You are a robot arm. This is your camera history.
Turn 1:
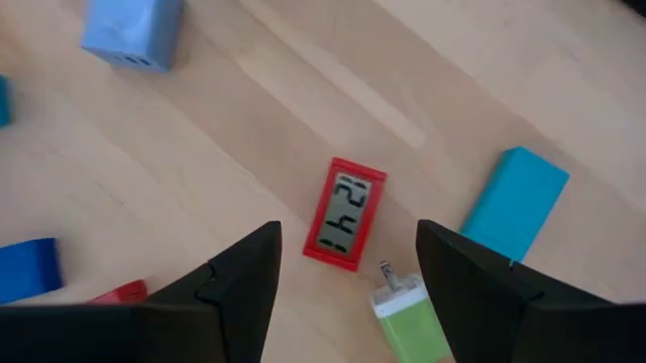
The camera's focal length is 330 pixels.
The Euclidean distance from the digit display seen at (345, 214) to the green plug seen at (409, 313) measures 64 mm.
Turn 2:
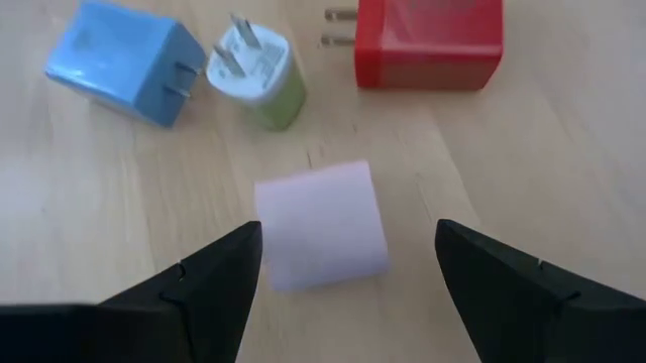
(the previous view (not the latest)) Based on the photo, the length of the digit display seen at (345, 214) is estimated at 62 mm.
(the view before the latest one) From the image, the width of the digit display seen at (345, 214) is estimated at 34 mm.
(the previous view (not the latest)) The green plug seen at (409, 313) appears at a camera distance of 171 mm.
